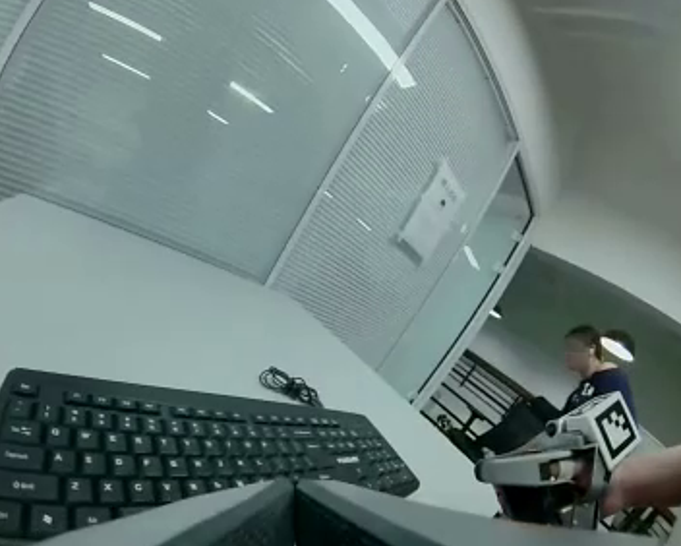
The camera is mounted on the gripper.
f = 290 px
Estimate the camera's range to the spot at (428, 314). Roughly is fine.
2.0 metres

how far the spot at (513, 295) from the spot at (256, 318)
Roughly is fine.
4.6 metres

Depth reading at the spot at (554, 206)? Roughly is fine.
2.6 metres

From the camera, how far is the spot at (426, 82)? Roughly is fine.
1.3 metres

